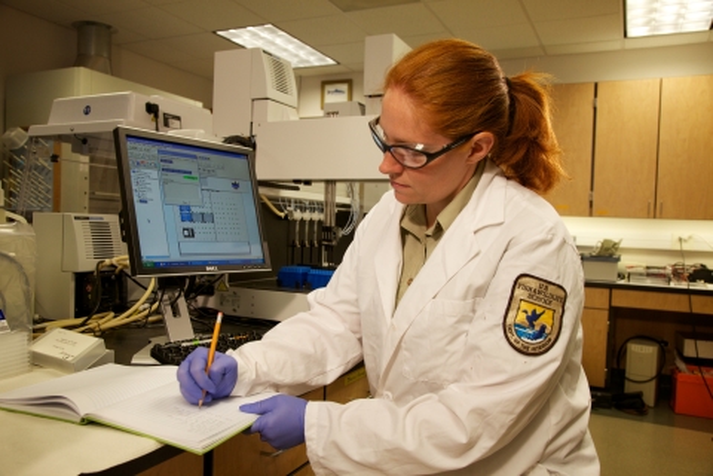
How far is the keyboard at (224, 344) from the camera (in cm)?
121.5
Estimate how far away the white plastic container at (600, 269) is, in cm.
366.4
